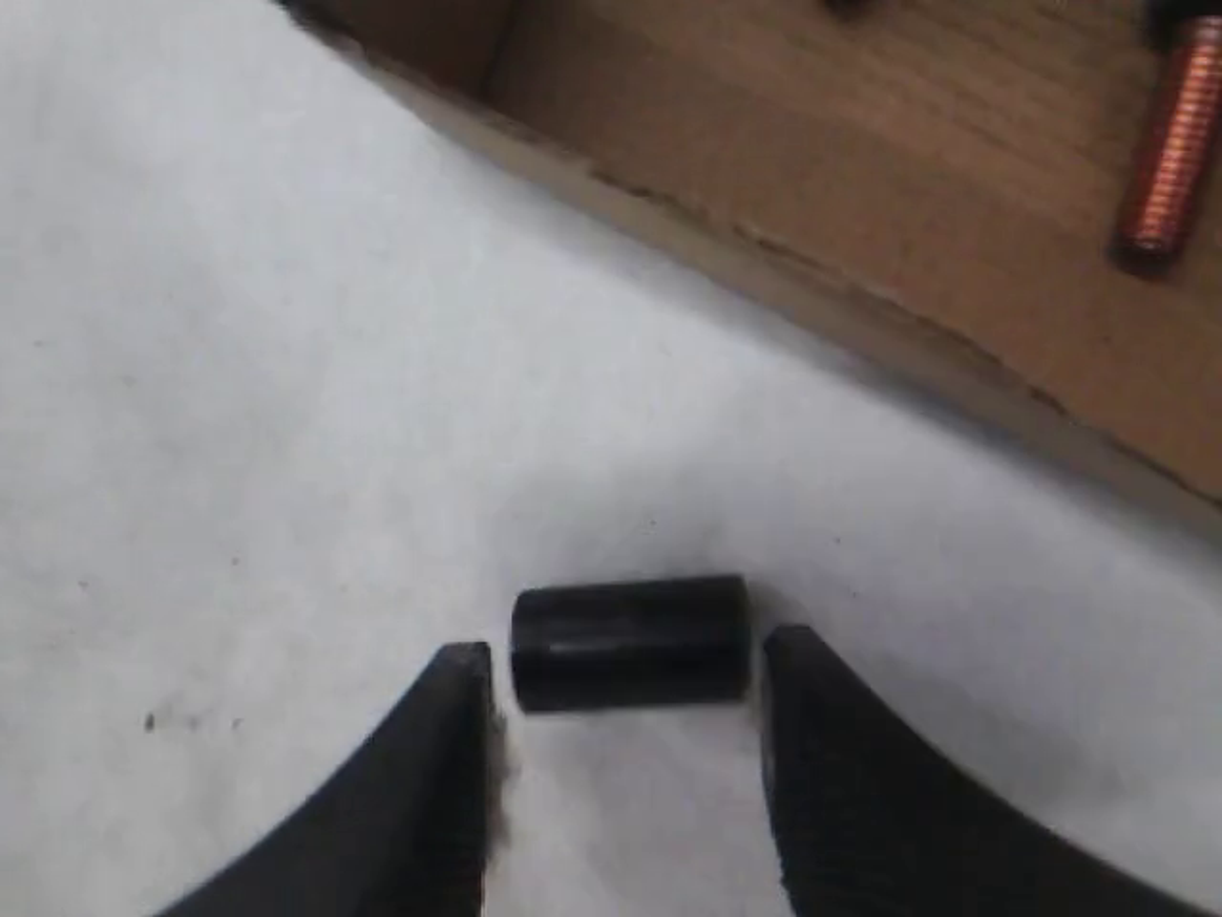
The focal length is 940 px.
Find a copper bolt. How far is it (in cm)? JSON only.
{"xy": [1169, 144], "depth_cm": 12.7}
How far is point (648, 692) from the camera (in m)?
0.127
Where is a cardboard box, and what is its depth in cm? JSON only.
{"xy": [860, 251], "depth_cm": 13.5}
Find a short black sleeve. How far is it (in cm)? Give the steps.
Location: (631, 644)
Endpoints: (509, 652), (751, 637)
Size in the image = sqrt((751 - 509)**2 + (652 - 637)**2) = 242 px
Physical size ~ 3.3 cm
Depth = focal length * physical size / size in the image = 940 * 3.3 / 242 = 12.8 cm
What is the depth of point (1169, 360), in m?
0.132
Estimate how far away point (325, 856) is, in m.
0.074
